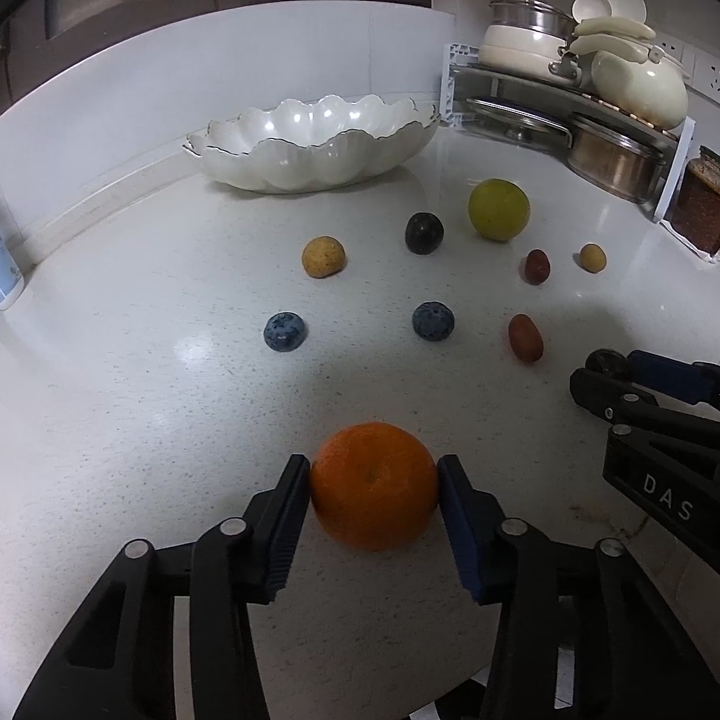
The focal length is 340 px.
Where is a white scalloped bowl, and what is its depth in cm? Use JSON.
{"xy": [353, 143], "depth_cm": 22.6}
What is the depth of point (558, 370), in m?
0.168
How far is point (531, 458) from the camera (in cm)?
13.9
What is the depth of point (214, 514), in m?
0.126
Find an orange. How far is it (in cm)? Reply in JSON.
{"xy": [371, 478], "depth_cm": 10.1}
